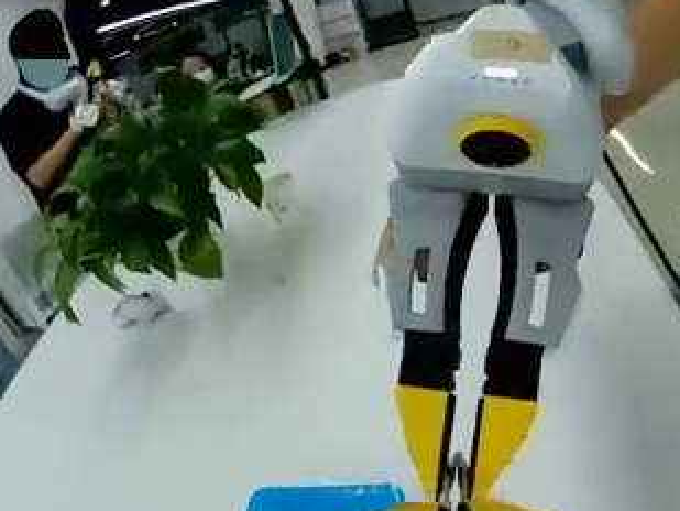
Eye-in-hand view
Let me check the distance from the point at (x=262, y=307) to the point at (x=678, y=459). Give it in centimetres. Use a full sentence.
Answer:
The straight-line distance between the point at (x=262, y=307) and the point at (x=678, y=459) is 52 centimeters.
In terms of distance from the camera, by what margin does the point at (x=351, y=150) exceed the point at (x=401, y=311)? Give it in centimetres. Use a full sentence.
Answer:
The distance from the camera to the point at (x=351, y=150) exceeds that to the point at (x=401, y=311) by 87 centimeters.
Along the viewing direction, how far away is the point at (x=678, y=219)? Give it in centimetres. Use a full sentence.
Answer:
From the lens, the point at (x=678, y=219) is about 156 centimeters away.
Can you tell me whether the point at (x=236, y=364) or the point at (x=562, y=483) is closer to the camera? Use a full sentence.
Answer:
In this photo, of the point at (x=236, y=364) and the point at (x=562, y=483), the one closer to the camera is the point at (x=562, y=483).
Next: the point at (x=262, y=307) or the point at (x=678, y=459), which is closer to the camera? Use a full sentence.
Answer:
Out of the point at (x=262, y=307) and the point at (x=678, y=459), closest to the camera is the point at (x=678, y=459).
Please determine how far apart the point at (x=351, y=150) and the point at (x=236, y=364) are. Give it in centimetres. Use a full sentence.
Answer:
Between the point at (x=351, y=150) and the point at (x=236, y=364), the distance is 64 centimeters.
